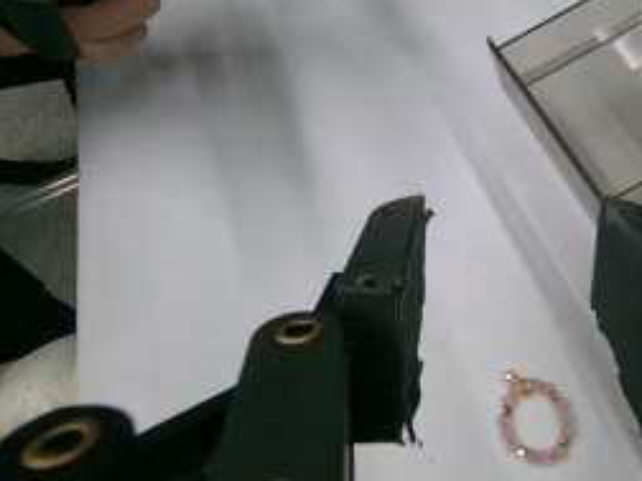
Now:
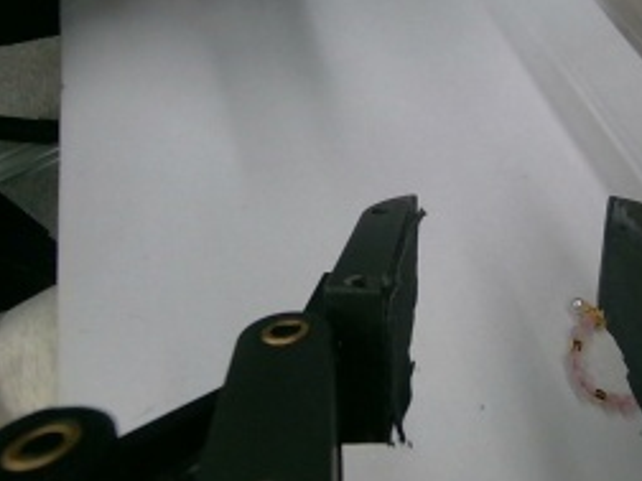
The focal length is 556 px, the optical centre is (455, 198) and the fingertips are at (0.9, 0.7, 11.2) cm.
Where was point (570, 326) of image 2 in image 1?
[502, 394]
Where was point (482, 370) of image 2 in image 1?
[433, 430]
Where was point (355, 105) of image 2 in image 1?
[334, 199]
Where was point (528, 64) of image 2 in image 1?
[476, 170]
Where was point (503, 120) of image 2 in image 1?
[455, 218]
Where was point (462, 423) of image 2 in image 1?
[416, 474]
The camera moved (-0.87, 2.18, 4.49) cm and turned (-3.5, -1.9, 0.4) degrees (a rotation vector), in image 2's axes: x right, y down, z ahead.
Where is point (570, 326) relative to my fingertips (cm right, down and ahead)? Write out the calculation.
Same point in image 1: (502, 394)
Lens distortion: small
Without the rotation = (502, 394) rotated by (3.5, 1.9, -0.4) degrees = (521, 357)
Disparity in x = 521 − 570 = -49 px
Pixels from centre = 521 − 455 = 66 px
Depth = (focal length × move right − pixels from centre × move ahead) ÷ disparity = (556 × (-0.87) − 66 × 4.49) ÷ (-49) = (-483.72 − 296.34) ÷ (-49) = -780.06 ÷ (-49) = 15.9 cm
Right of the camera = (x − centre x) × depth ÷ focal length = (570 − 455) × 15.9 ÷ 556 = 3.3 cm
Down from the camera = (y − centre y) × depth ÷ focal length = (326 − 198) × 15.9 ÷ 556 = 3.7 cm
Offset = (right, down, depth) − fingertips = (3.3, 3.7, 15.9) − (0.9, 0.7, 11.2) = (2.4, 3.0, 4.7) cm
Is that point where the fingertips would close? no
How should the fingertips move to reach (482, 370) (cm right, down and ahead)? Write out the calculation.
Same point in image 1: (433, 430)
Lens distortion: small
Without the rotation = (433, 430) rotated by (3.5, 1.9, -0.4) degrees = (453, 391)
Disparity in x = 453 − 482 = -29 px
Pixels from centre = 453 − 455 = -2 px
Depth = (focal length × move right − pixels from centre × move ahead) ÷ disparity = (556 × (-0.87) − (-2) × 4.49) ÷ (-29) = (-483.72 − (-8.98)) ÷ (-29) = -474.74 ÷ (-29) = 16.4 cm
Right of the camera = (x − centre x) × depth ÷ focal length = (482 − 455) × 16.4 ÷ 556 = 0.8 cm
Down from the camera = (y − centre y) × depth ÷ focal length = (370 − 198) × 16.4 ÷ 556 = 5.1 cm
Offset = (right, down, depth) − fingertips = (0.8, 5.1, 16.4) − (0.9, 0.7, 11.2) = (-0.1, 4.4, 5.2) cm
Is that point where the fingertips would close? no
